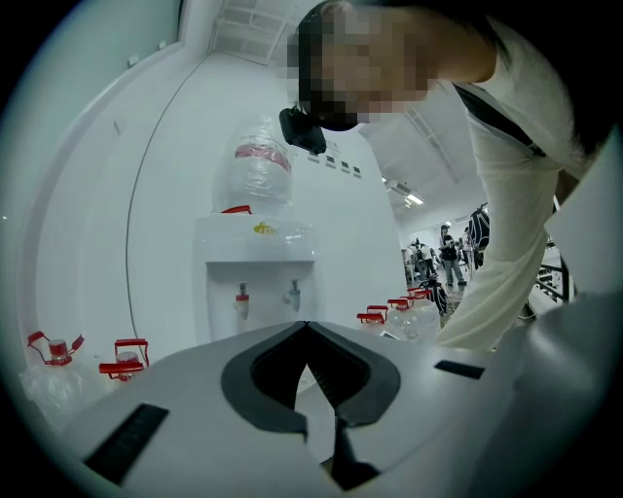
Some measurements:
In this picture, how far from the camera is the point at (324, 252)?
around 74.8 cm
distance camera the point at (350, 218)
around 91.6 cm
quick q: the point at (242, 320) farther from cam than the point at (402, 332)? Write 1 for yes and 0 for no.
0
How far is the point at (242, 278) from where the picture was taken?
around 28.9 cm
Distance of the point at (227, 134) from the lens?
around 58.9 cm
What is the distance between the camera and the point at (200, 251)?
around 24.1 cm
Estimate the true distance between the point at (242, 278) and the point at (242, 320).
around 8.9 cm
